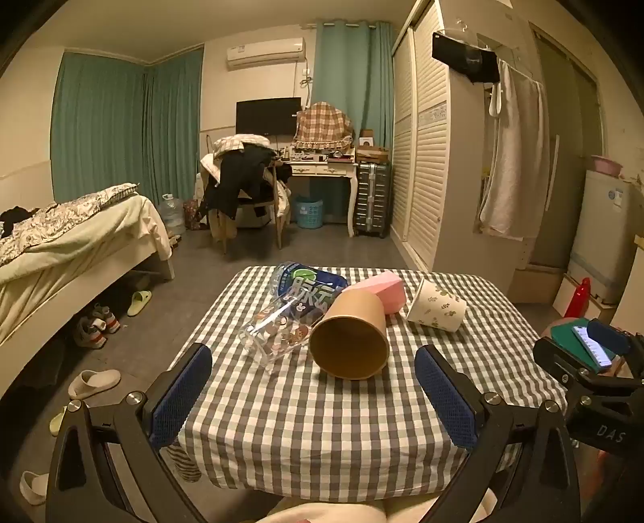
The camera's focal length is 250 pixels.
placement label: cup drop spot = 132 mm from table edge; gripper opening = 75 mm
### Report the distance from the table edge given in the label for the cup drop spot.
132 mm

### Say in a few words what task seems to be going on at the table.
Picking up or tidying tabletop items

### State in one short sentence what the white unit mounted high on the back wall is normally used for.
It is normally used to cool or heat the air in a room.

### Tell me if the white leaf-print cup located at (x=437, y=306) is nearer to the camera than 10 centimetres. (Y/N)
N

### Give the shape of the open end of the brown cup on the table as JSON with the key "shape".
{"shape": "round"}

